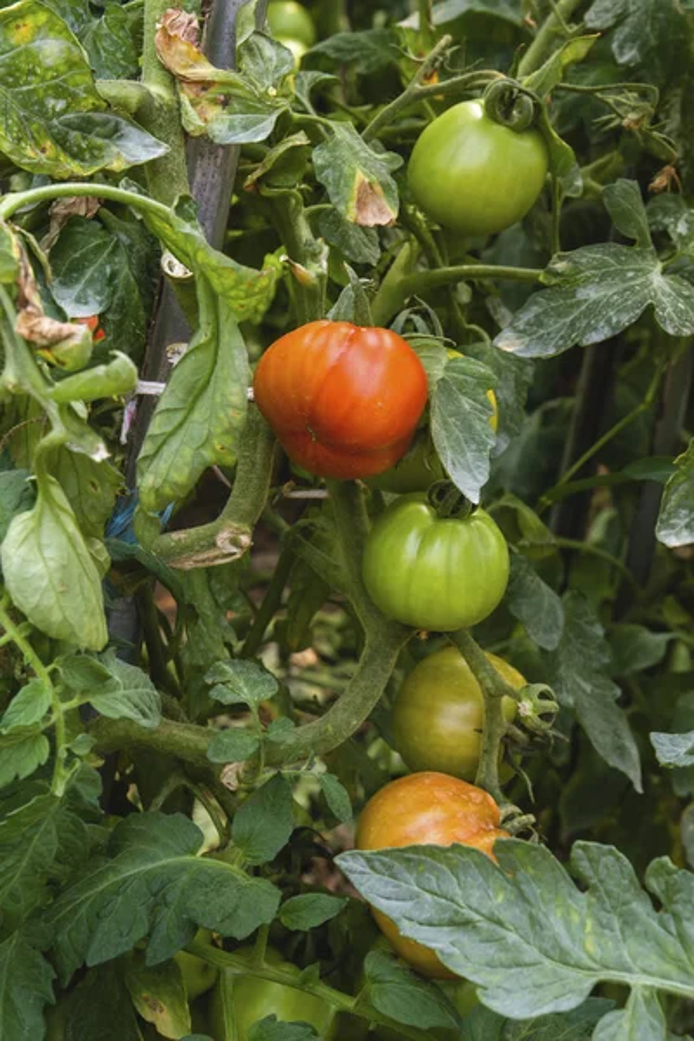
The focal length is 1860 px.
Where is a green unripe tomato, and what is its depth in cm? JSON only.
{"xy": [434, 566], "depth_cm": 82.4}
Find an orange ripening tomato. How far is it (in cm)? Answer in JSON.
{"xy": [427, 826], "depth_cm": 84.1}
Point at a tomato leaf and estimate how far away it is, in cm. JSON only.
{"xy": [153, 896], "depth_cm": 78.4}
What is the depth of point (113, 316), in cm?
83.9
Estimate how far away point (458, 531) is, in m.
0.830
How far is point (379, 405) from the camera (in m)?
0.781
